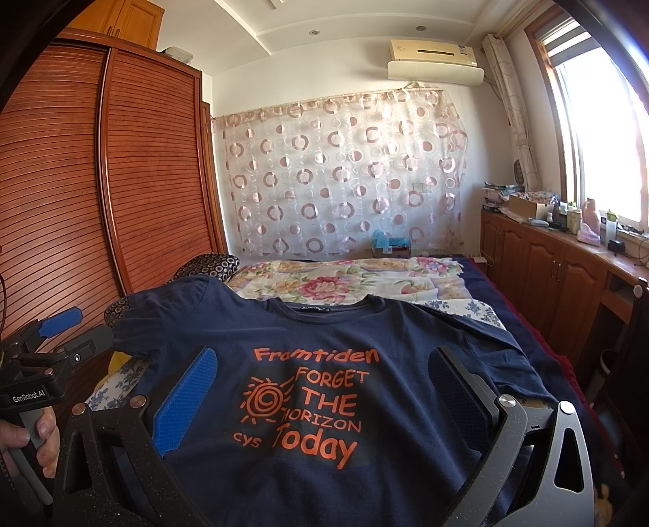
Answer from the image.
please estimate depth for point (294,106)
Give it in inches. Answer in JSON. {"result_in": 72.7}
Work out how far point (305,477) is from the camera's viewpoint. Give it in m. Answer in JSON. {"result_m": 0.172}
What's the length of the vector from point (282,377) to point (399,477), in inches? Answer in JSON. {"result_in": 8.1}
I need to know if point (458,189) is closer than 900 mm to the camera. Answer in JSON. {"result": false}
